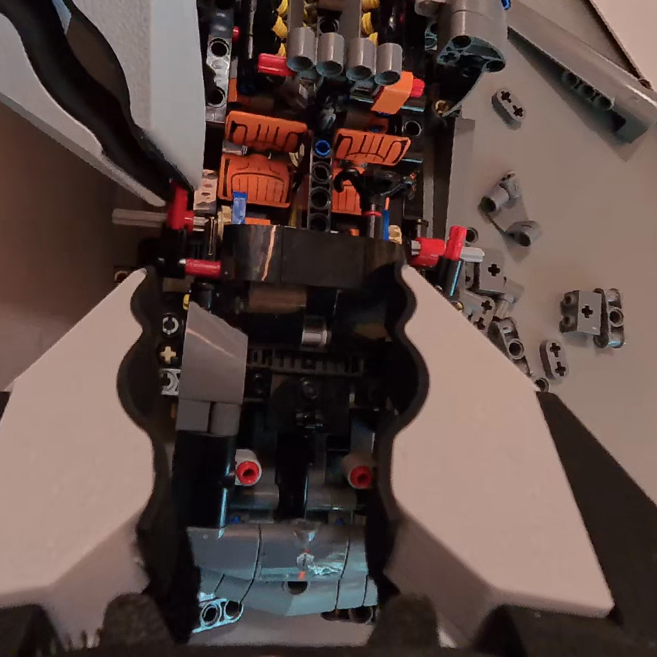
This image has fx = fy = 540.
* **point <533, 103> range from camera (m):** 0.227
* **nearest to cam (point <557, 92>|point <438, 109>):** point <438, 109>
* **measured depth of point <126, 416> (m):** 0.082
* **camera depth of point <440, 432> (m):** 0.085
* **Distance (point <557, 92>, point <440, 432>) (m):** 0.201
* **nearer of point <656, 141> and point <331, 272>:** point <331, 272>
